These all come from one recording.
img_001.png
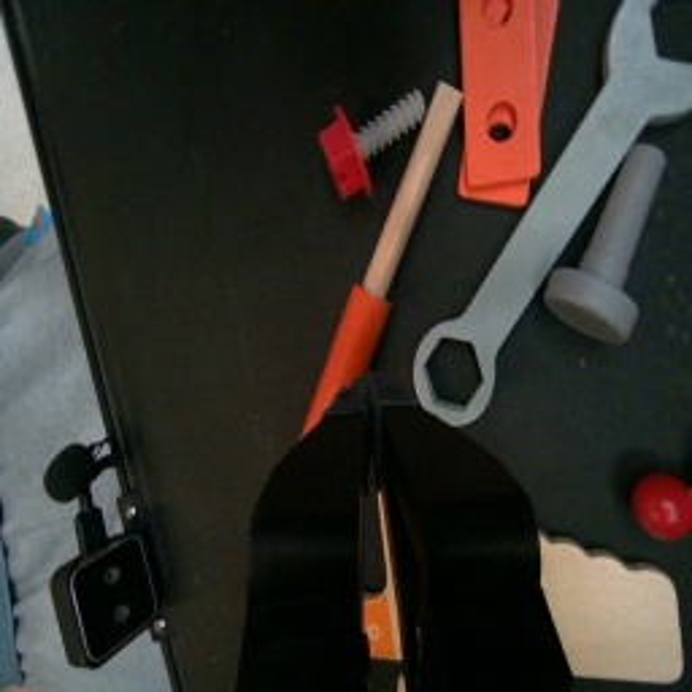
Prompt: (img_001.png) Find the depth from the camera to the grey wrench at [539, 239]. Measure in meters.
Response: 0.177 m

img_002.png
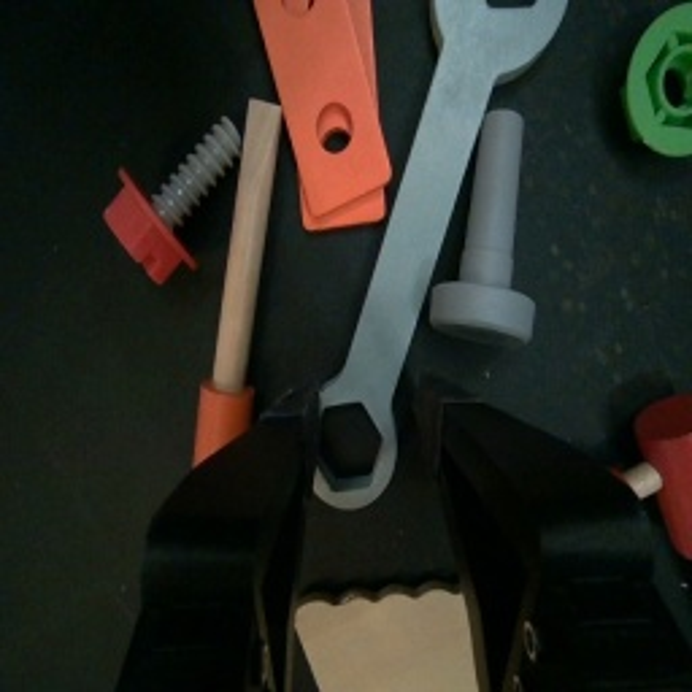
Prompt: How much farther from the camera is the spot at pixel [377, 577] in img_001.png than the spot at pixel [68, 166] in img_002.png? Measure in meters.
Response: 0.055 m

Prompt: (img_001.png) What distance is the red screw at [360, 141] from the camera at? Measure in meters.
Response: 0.192 m

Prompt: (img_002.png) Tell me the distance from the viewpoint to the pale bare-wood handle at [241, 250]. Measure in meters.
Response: 0.148 m

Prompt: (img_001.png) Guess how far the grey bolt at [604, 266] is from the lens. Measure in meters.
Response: 0.159 m

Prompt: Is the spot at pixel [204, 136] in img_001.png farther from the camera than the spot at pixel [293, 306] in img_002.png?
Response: Yes

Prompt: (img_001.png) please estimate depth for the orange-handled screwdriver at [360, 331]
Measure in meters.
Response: 0.202 m

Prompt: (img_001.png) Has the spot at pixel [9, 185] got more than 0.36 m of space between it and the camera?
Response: Yes

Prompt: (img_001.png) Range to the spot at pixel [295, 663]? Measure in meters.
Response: 0.065 m

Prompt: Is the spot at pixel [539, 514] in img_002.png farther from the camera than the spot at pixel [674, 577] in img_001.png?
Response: No

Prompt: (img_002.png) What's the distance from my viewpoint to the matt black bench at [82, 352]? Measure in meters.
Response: 0.173 m

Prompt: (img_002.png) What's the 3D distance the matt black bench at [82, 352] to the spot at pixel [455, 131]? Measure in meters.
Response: 0.158 m

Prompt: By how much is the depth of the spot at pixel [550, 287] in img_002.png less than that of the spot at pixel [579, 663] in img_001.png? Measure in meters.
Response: 0.033 m

